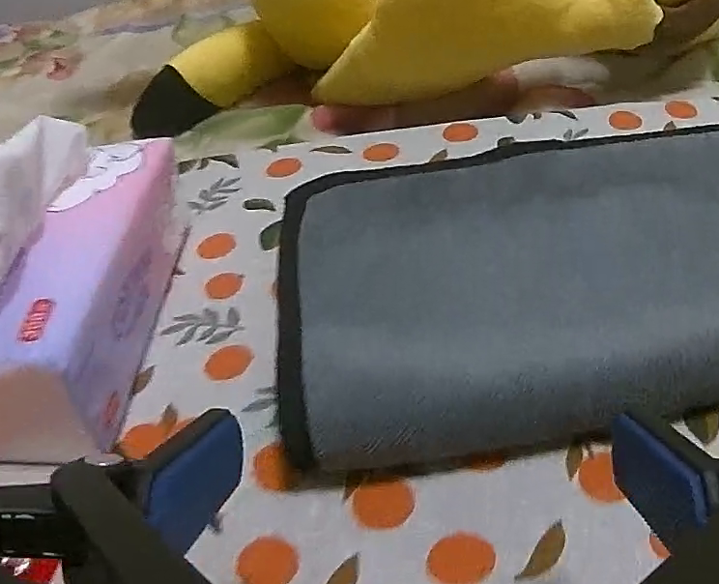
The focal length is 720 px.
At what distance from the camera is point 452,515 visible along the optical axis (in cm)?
21.7

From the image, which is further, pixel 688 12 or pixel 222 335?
pixel 688 12

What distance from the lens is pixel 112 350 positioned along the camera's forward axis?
0.859ft

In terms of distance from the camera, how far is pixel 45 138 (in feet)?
0.927

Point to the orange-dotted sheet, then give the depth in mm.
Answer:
(474, 552), 206 mm

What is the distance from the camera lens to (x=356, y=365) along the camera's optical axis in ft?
0.788

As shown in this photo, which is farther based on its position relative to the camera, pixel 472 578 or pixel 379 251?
pixel 379 251

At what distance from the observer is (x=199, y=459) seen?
12.5cm

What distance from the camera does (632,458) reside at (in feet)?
0.420

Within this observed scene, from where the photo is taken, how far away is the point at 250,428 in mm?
256

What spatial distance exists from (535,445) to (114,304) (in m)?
0.162

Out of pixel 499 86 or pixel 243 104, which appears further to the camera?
pixel 243 104

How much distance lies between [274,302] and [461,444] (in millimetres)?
119

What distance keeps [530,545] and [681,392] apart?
7.6 cm

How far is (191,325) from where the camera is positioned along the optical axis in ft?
1.015

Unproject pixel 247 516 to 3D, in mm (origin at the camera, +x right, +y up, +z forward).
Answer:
(-38, -74, 228)

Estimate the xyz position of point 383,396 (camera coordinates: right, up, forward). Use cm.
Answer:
(0.7, -3.4, 22.9)

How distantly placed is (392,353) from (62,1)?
5.036 ft
